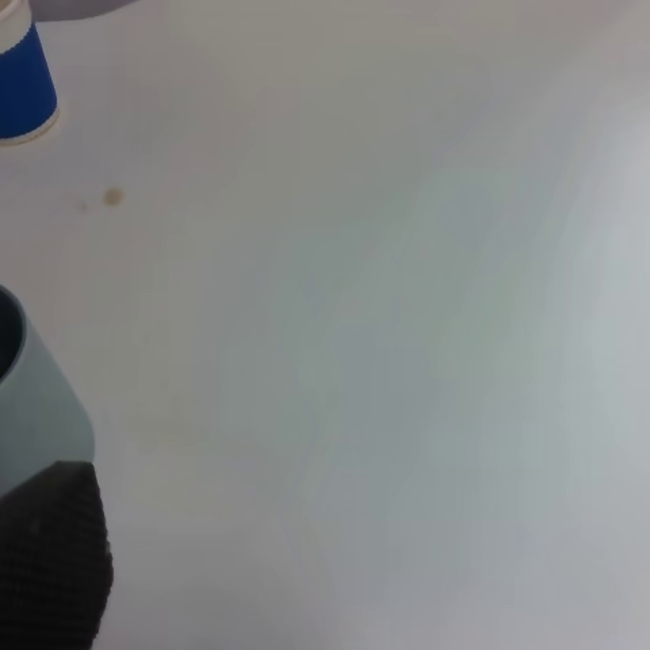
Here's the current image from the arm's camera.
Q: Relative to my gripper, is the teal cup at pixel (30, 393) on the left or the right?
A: left
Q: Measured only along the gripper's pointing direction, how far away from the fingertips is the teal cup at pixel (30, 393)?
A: 8.0 inches
